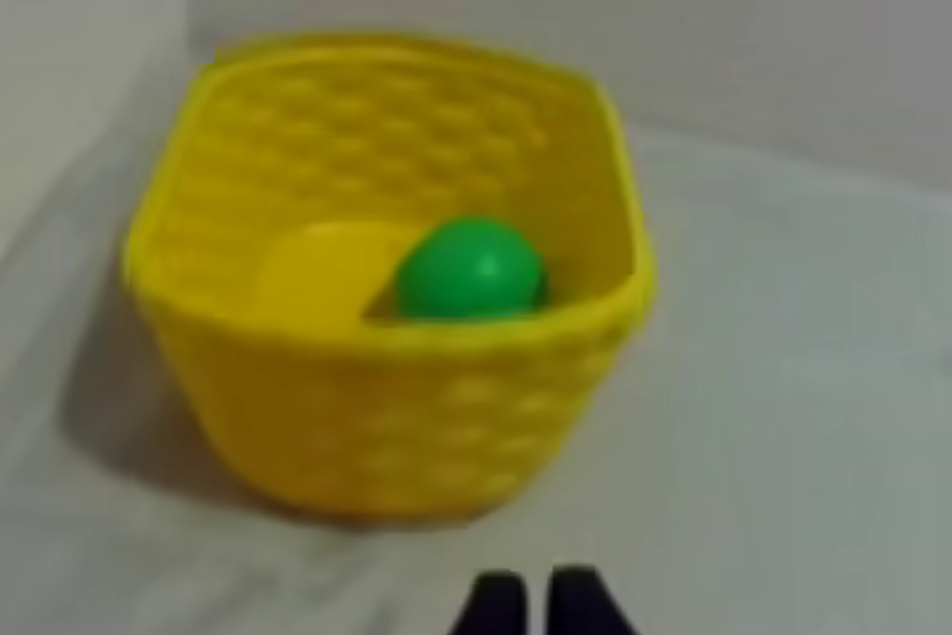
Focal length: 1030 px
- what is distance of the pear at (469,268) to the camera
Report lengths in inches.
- ~17 in
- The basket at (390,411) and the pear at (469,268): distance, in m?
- ~0.12 m
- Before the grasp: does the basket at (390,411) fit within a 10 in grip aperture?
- Yep
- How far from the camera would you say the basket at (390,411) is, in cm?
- ~34 cm
